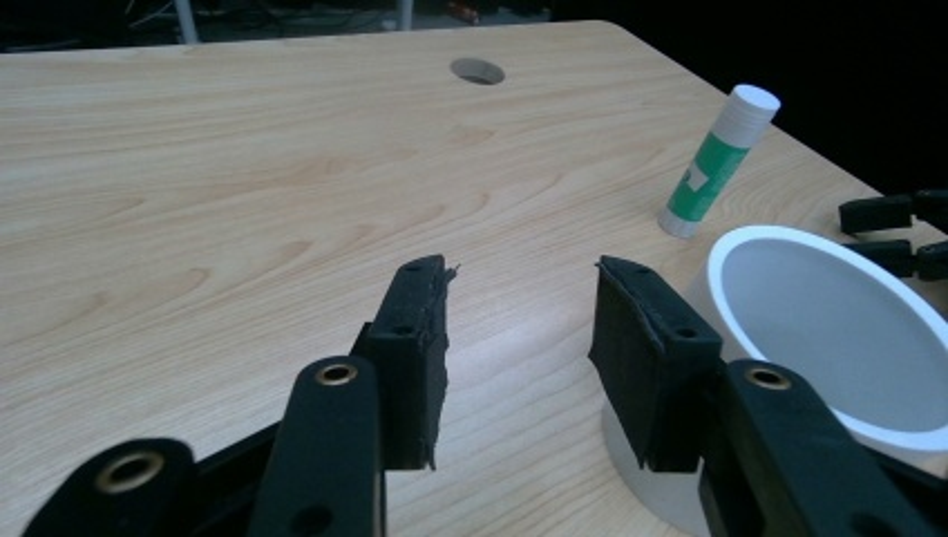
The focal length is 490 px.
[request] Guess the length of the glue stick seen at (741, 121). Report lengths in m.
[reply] close to 0.098 m
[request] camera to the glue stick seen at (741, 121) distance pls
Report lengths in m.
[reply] Roughly 0.262 m from the viewpoint.
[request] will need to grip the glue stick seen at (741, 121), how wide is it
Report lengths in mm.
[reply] That'd be about 23 mm.
